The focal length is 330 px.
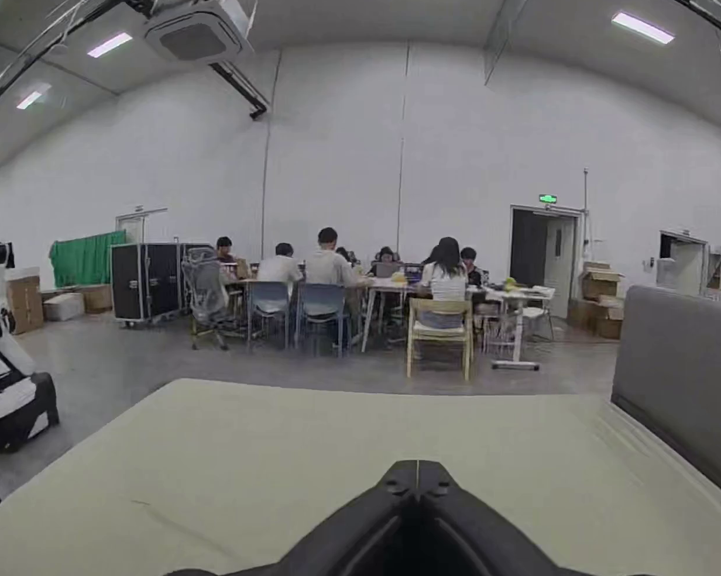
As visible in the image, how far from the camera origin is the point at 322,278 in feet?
10.400

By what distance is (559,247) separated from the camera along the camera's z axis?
5.961m

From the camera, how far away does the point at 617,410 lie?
98.6 centimetres

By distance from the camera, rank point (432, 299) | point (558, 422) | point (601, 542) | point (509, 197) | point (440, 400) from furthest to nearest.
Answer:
point (509, 197) → point (432, 299) → point (440, 400) → point (558, 422) → point (601, 542)

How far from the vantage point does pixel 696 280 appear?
520.1 centimetres

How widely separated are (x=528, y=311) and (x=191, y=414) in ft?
13.470

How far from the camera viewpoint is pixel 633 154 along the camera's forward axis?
503.4 cm

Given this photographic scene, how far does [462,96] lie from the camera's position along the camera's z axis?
17.934 feet

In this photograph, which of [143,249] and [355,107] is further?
[355,107]

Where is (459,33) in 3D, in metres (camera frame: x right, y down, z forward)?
(1.600, -4.918, 4.975)

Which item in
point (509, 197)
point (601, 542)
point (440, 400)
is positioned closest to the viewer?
point (601, 542)

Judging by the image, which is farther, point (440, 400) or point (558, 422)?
point (440, 400)

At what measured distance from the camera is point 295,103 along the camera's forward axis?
5877mm

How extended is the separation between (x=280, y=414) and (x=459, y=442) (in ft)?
2.070

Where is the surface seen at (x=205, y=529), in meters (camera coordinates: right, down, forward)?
(-0.362, 0.497, 0.547)

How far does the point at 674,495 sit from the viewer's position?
1.510 feet

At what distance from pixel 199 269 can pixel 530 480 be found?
3662 mm

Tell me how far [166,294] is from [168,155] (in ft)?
11.214

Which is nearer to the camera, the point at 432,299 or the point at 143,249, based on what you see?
the point at 432,299

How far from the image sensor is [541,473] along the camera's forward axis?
701 mm

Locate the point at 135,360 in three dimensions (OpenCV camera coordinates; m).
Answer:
(-2.511, 0.709, 3.124)

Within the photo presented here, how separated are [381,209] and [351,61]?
3150mm

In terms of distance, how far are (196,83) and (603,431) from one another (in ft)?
28.258
